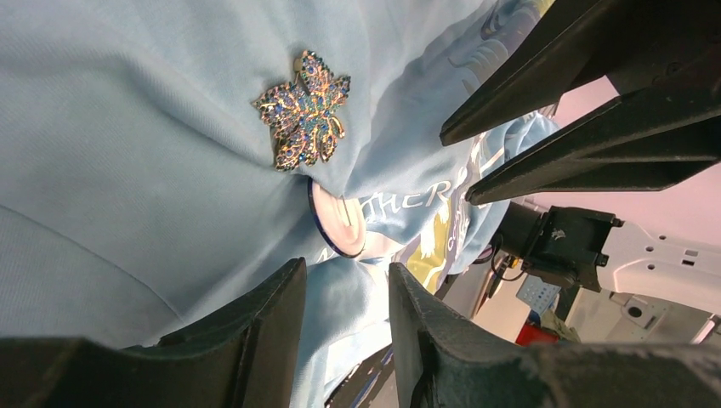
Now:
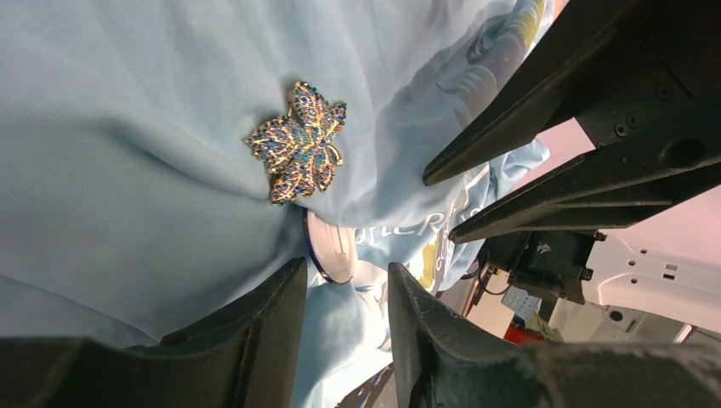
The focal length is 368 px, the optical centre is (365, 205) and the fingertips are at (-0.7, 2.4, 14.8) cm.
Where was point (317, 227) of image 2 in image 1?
[323, 199]
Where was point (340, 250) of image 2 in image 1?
[348, 223]
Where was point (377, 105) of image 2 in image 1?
[385, 80]
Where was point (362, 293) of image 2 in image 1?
[369, 265]
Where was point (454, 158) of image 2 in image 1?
[474, 113]
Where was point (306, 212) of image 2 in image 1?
[311, 183]
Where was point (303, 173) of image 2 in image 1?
[307, 142]
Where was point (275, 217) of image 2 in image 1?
[280, 183]
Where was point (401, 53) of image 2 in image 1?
[414, 23]
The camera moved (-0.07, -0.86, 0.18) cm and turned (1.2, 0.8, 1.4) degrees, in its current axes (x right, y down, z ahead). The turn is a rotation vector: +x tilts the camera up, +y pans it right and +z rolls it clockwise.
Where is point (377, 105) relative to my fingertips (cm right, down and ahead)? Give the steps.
In image 1: (385, 80)
Lens distortion: small
With the camera's turn undone = (385, 80) rotated by (-1.2, -0.8, -1.4) degrees = (377, 88)
Parallax in y = 88 − 105 = -17 px
Pixels from centre = 88 − 205 = -117 px
Depth = (focal length × move down − pixels from centre × move ahead) ÷ parallax = (368 × (-0.86) − (-117) × 0.18) ÷ (-17) = (-316.48 − (-21.06)) ÷ (-17) = -295.42 ÷ (-17) = 17.4 cm
Right of the camera = (x − centre x) × depth ÷ focal length = (377 − 365) × 17.4 ÷ 368 = 0.6 cm
Down from the camera = (y − centre y) × depth ÷ focal length = (105 − 205) × 17.4 ÷ 368 = -4.7 cm
From the fingertips = (right, down, depth) − fingertips = (0.6, -4.7, 17.4) − (-0.7, 2.4, 14.8) = (1.3, -7.1, 2.6) cm
Between the fingers? no
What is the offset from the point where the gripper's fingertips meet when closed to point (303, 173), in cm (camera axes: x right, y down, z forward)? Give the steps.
In image 1: (307, 142)
Lens distortion: small
With the camera's turn undone = (307, 142) rotated by (-1.2, -0.8, -1.4) degrees = (300, 151)
Parallax in y = 151 − 173 = -22 px
Pixels from centre = 151 − 205 = -54 px
Depth = (focal length × move down − pixels from centre × move ahead) ÷ parallax = (368 × (-0.86) − (-54) × 0.18) ÷ (-22) = (-316.48 − (-9.72)) ÷ (-22) = -306.76 ÷ (-22) = 13.9 cm
Right of the camera = (x − centre x) × depth ÷ focal length = (303 − 365) × 13.9 ÷ 368 = -2.3 cm
Down from the camera = (y − centre y) × depth ÷ focal length = (173 − 205) × 13.9 ÷ 368 = -1.2 cm
From the fingertips = (right, down, depth) − fingertips = (-2.3, -1.2, 13.9) − (-0.7, 2.4, 14.8) = (-1.6, -3.6, -0.9) cm
Between the fingers? no
